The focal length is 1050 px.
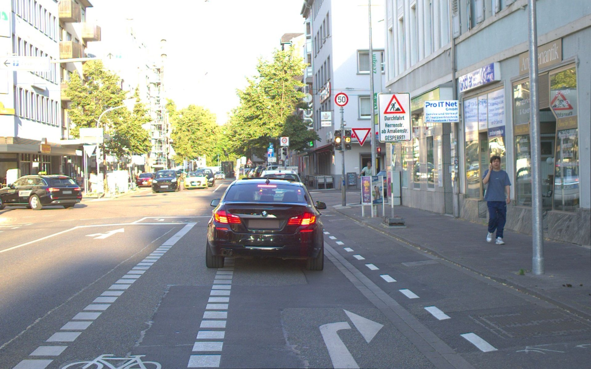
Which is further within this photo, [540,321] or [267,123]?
[267,123]

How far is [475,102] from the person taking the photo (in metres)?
28.5

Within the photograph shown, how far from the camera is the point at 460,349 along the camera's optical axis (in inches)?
372

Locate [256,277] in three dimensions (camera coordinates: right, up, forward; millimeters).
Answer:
(-564, -1470, 16128)

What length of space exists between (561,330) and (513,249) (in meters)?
9.11

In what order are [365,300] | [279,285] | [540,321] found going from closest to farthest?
[540,321] < [365,300] < [279,285]

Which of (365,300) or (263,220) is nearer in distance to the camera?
(365,300)

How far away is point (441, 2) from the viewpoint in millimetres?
32724

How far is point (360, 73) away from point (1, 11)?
80.0 feet

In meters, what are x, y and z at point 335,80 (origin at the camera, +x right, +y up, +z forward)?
(3.08, 7.30, 77.22)

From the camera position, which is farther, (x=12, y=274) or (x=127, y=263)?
(x=127, y=263)

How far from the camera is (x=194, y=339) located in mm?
10089

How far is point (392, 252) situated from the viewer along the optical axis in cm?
2044

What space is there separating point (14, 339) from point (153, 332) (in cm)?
134

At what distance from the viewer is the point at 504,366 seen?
8448 mm

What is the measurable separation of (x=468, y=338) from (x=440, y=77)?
2397 centimetres

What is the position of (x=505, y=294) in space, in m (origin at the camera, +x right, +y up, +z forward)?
(2.58, -1.38, 12.87)

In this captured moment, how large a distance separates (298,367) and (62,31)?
70956 millimetres

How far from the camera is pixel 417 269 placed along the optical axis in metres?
16.9

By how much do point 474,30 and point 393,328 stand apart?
62.4ft

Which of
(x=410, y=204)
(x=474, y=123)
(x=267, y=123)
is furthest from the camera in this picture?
(x=267, y=123)

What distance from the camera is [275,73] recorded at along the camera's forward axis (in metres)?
74.5

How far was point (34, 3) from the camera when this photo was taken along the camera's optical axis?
66.7 m
